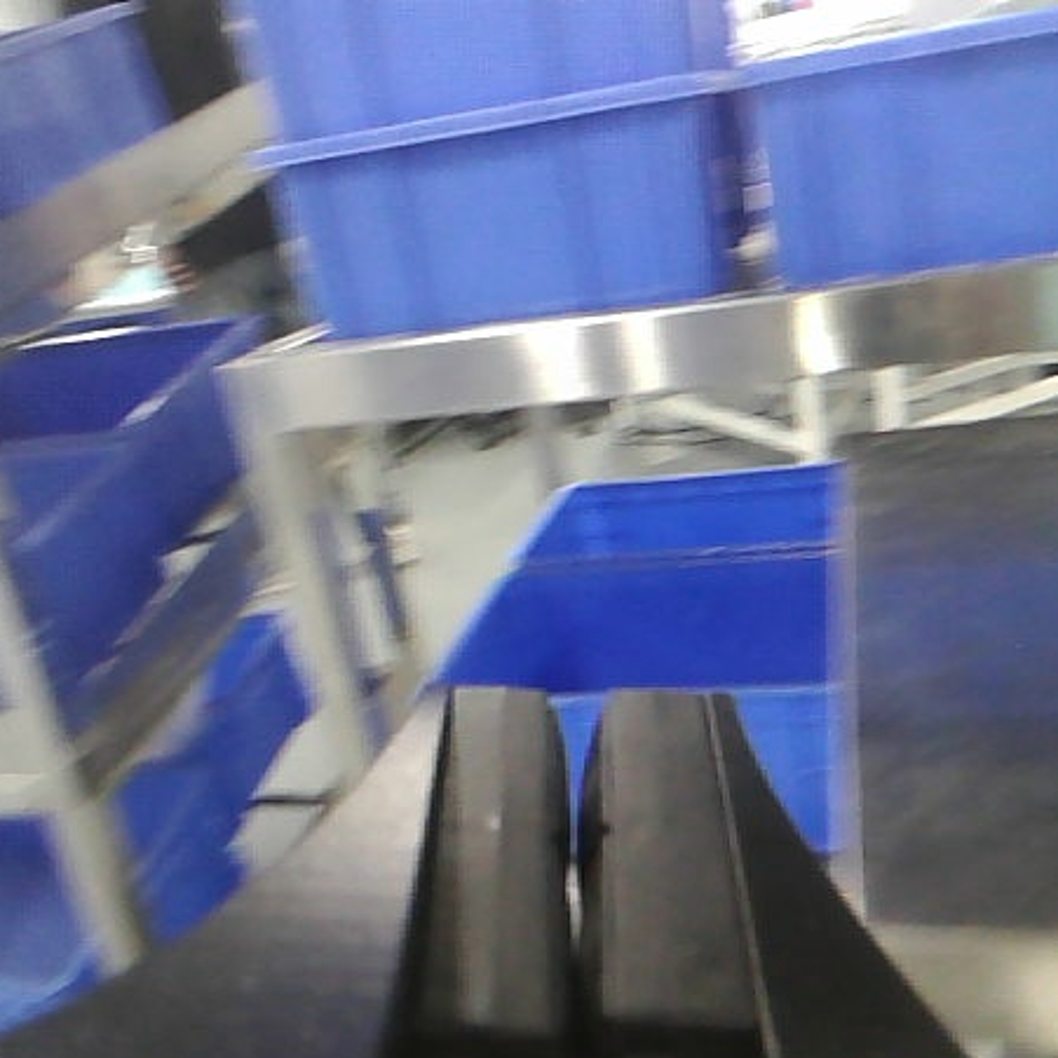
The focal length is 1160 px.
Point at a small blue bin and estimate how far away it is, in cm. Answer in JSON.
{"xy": [348, 64], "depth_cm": 86.3}
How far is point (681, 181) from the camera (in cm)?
84.4
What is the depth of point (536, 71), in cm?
83.8
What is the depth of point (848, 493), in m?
0.69
